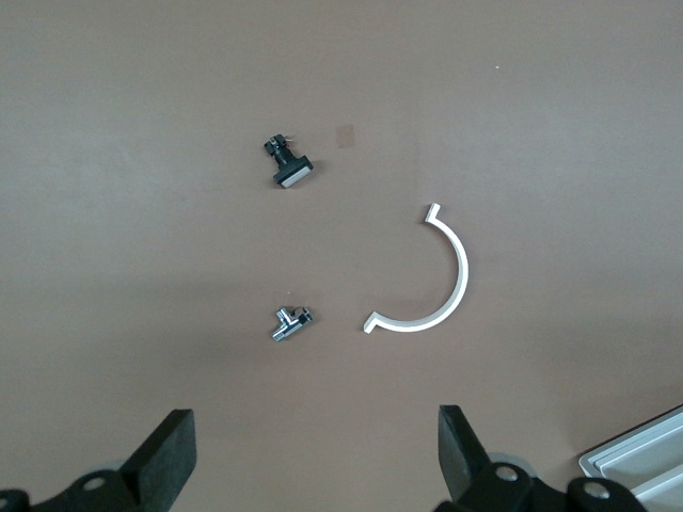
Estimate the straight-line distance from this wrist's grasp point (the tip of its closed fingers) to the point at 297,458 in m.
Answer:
0.499

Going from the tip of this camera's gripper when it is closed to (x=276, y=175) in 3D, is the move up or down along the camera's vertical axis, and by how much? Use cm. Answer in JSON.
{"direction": "up", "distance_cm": 17.1}

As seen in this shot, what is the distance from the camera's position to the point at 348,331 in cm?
57.9

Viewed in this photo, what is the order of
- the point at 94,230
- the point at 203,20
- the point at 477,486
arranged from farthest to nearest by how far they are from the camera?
the point at 94,230 → the point at 203,20 → the point at 477,486

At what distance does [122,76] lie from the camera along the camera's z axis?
54.5 cm

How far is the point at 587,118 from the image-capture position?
53.8 cm

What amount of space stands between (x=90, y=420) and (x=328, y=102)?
0.570 meters

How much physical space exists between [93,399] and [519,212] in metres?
0.661

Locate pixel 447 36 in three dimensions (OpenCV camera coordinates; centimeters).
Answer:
(13.3, -28.9, 53.1)

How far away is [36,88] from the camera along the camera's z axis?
0.550 metres

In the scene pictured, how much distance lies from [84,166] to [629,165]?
733 millimetres

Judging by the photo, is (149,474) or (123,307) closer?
(149,474)

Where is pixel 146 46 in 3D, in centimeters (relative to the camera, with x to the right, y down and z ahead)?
(-26.1, -28.2, 54.0)

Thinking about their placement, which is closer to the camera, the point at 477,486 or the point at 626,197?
the point at 477,486

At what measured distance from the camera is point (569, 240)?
55.6 centimetres

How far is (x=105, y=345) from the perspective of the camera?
59.0 cm

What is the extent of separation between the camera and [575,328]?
570mm

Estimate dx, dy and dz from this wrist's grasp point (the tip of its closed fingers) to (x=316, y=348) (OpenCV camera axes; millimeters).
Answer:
(-30, 61, 419)

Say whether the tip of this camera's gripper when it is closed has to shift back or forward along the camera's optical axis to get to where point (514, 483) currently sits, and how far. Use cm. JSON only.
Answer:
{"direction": "back", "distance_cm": 6.5}

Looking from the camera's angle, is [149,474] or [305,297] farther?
[305,297]

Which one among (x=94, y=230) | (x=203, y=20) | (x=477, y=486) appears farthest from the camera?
(x=94, y=230)

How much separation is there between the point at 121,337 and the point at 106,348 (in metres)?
0.028

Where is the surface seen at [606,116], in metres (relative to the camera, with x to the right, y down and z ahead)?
(0.343, -0.189, 0.537)

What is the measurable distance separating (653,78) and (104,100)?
0.722m

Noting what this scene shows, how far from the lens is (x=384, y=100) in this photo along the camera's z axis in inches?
21.32

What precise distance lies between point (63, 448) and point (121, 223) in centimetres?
35.0

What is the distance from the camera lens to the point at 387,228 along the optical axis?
56.1 centimetres
